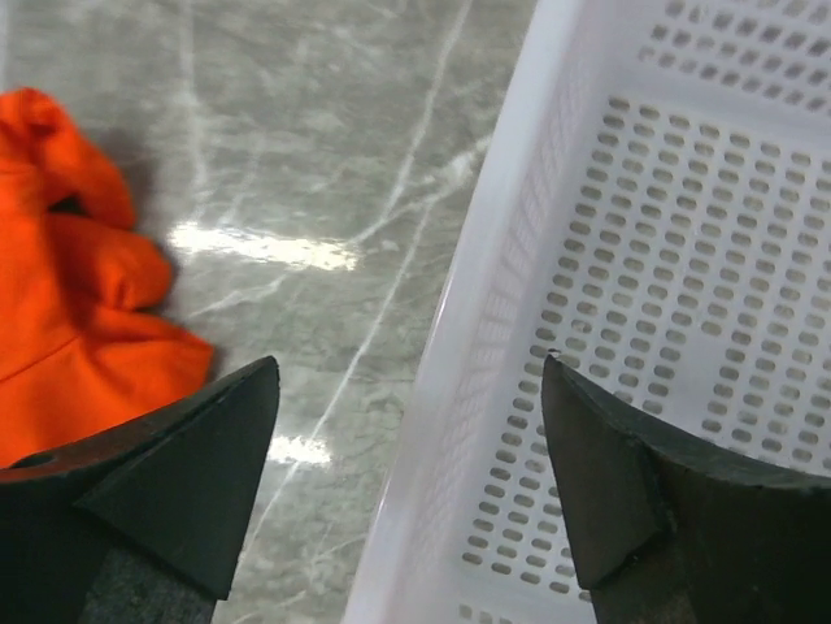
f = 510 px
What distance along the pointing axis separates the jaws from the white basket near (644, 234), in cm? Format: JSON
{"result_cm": 12.0}
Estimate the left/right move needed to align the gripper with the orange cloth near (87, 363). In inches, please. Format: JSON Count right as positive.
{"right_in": -6.1}
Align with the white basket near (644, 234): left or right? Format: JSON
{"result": "right"}
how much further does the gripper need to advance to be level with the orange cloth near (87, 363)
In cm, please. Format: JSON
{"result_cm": 5.0}
